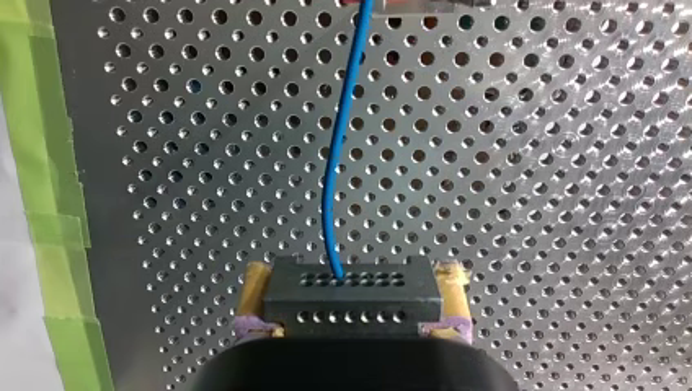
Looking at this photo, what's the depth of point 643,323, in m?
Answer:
0.360
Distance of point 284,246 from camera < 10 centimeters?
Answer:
No.
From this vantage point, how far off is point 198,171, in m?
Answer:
0.322
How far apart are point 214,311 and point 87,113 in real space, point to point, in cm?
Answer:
16.5
